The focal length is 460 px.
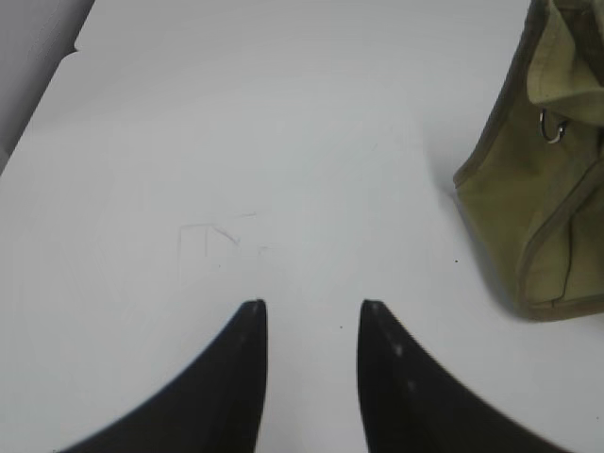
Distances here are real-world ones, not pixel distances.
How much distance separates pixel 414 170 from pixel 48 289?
37.1cm

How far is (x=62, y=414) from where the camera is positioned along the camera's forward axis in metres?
0.344

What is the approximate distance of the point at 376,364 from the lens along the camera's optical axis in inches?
3.78

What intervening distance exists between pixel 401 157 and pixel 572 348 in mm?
241

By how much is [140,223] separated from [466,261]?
0.312 meters

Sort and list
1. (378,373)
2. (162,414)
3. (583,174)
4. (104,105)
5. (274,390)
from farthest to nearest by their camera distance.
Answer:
1. (104,105)
2. (274,390)
3. (583,174)
4. (378,373)
5. (162,414)

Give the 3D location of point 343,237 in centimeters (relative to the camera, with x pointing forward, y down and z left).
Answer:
(43.8, 2.5, -4.0)

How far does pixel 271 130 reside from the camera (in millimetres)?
547

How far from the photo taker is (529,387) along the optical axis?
1.120ft

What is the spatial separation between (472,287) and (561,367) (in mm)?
85

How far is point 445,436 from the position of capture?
6.4 centimetres

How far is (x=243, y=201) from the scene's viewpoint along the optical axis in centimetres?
47.5

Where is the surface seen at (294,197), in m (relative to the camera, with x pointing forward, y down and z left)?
(0.475, -0.014, 0.007)

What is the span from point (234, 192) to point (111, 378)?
20.8 centimetres

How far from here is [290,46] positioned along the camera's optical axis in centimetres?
66.8

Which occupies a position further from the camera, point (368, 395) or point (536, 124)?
point (536, 124)

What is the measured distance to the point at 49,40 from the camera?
0.700 m

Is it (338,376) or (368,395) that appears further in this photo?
(338,376)

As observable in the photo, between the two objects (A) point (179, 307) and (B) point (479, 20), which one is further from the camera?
(B) point (479, 20)

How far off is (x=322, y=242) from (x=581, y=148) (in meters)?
0.223

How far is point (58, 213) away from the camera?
1.563 ft

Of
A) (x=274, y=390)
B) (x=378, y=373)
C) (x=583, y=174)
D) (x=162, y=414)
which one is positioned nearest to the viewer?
(x=162, y=414)

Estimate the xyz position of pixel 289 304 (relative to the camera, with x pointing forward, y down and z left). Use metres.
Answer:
(0.395, 0.079, 0.011)
